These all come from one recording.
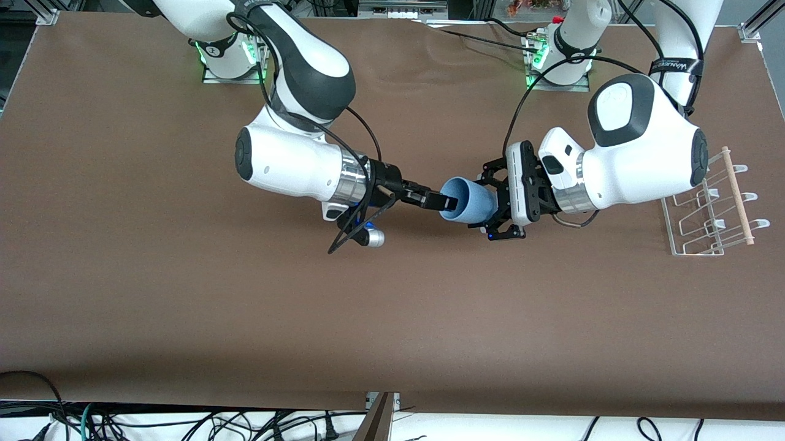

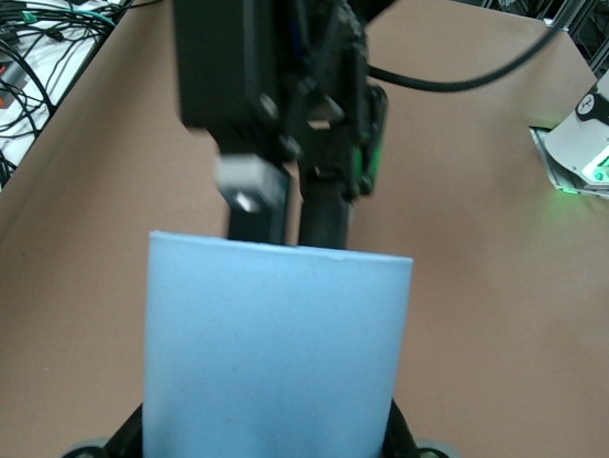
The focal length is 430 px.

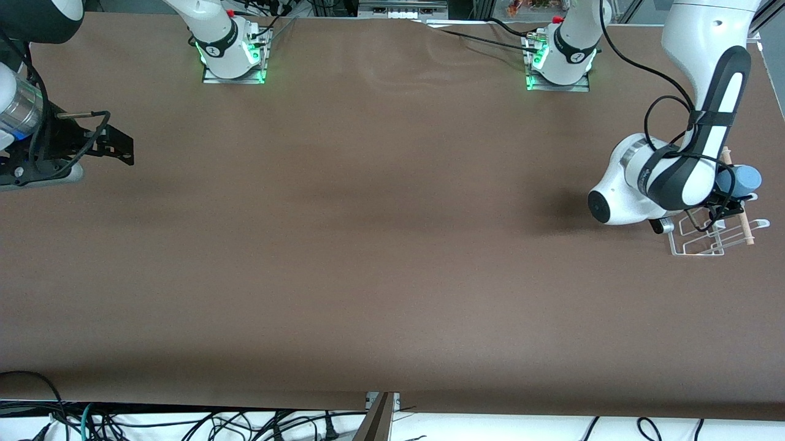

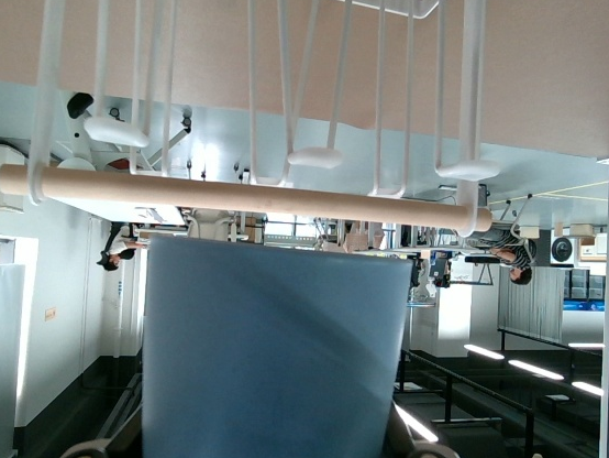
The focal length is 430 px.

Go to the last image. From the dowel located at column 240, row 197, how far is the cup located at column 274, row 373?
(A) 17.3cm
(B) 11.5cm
(B)

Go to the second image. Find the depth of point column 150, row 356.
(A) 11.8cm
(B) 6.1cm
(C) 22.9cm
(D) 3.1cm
(A)

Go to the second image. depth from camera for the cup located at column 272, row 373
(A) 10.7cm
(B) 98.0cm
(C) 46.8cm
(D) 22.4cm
(A)

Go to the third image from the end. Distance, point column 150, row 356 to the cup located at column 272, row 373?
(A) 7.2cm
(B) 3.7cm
(B)

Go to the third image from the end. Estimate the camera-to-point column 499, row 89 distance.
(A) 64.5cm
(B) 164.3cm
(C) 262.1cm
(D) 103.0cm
(D)

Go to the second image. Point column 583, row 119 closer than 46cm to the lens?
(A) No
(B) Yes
(A)

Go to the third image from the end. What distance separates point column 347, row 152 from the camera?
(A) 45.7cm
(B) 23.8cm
(B)

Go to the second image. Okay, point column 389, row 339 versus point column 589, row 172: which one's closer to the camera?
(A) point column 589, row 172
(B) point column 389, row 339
(B)

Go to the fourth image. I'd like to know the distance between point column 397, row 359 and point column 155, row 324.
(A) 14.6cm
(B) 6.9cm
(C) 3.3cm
(B)

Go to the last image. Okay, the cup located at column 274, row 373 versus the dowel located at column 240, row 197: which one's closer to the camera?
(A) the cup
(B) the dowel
(A)

